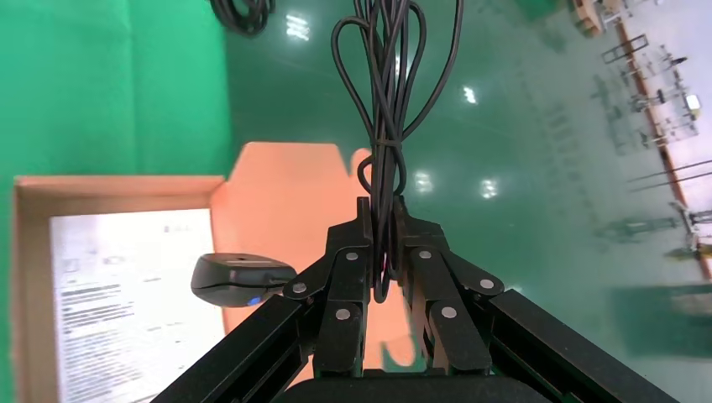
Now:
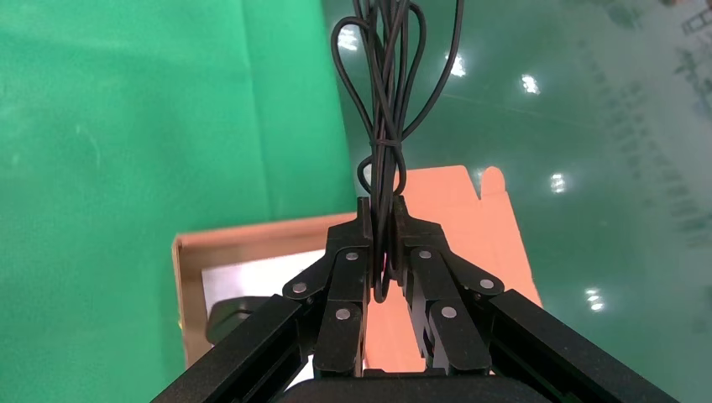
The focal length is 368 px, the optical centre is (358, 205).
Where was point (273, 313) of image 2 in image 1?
on the gripper
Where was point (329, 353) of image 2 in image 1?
on the gripper
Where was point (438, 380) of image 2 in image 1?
on the gripper
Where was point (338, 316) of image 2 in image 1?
on the gripper
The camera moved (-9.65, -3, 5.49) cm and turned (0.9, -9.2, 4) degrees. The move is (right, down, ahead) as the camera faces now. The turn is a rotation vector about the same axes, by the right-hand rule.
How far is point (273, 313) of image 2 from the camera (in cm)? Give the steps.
In image 1: it moves with the camera, so can't triangulate
Estimated depth ~ 9.2 cm
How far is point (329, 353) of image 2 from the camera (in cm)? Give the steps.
In image 1: it moves with the camera, so can't triangulate
Estimated depth ~ 7.7 cm
